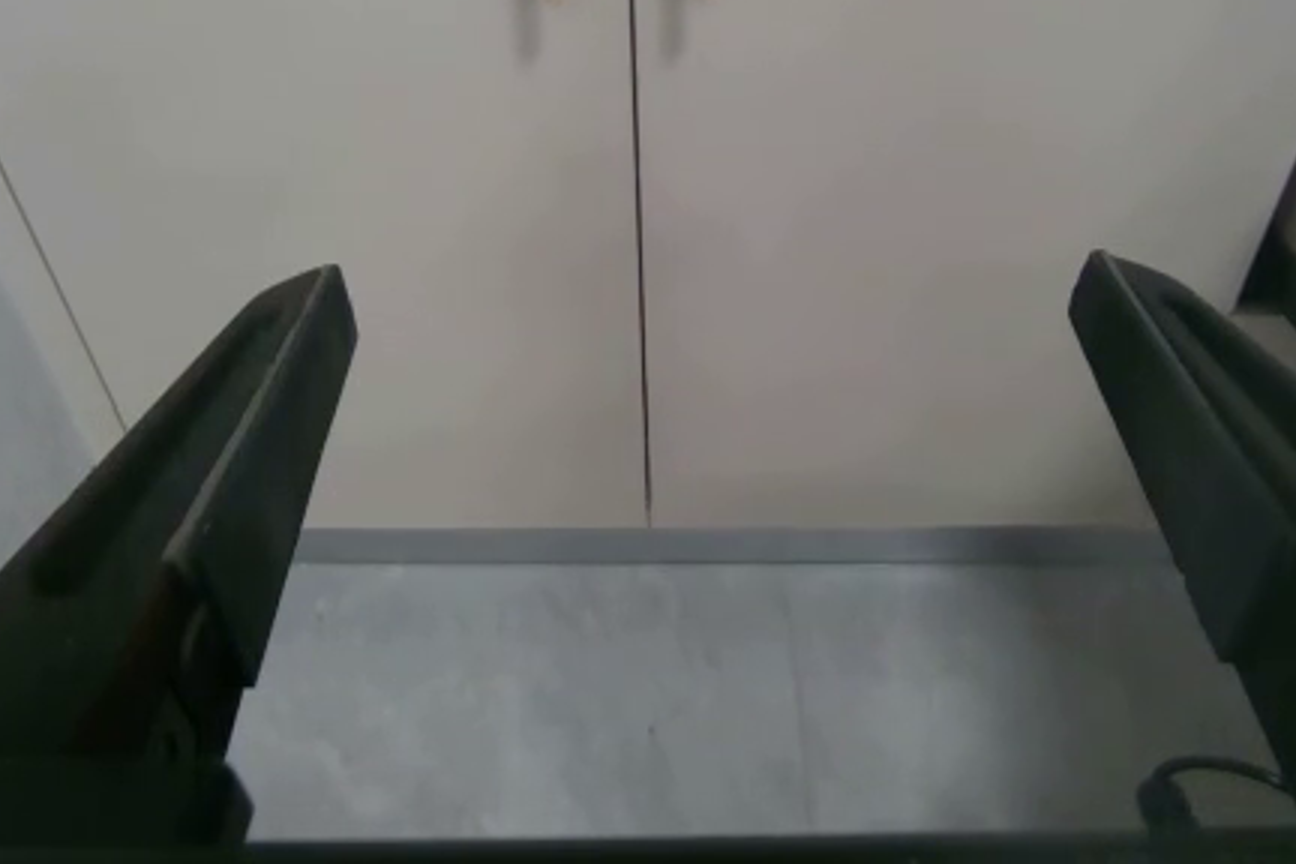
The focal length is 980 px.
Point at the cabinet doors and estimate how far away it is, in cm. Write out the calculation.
Pixel: (886, 145)
Opposite edges: (643, 155), (1294, 155)
Size in the image = 1294 − 643 = 651 px
True size ≈ 39.2 cm
Distance from the camera = focal length × true size ÷ size in the image = 980 × 39.2 ÷ 651 = 59.0 cm
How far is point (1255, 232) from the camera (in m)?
0.617
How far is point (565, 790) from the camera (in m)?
0.743
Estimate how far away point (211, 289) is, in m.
0.660
